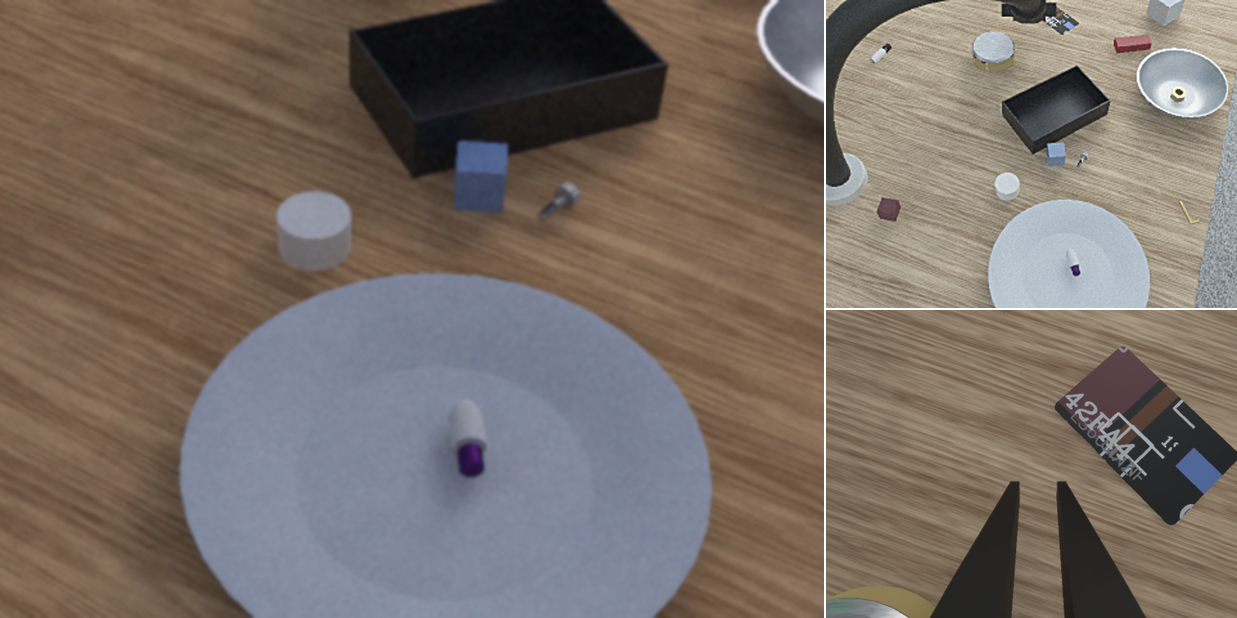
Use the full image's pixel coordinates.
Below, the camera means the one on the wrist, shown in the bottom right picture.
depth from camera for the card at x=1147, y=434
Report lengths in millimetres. ~167mm
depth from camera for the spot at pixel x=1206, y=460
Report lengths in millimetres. ~164mm
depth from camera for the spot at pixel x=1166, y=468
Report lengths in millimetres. ~163mm
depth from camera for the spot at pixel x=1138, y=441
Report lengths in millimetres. ~166mm
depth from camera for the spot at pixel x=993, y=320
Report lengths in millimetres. ~179mm
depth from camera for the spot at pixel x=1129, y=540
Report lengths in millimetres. ~157mm
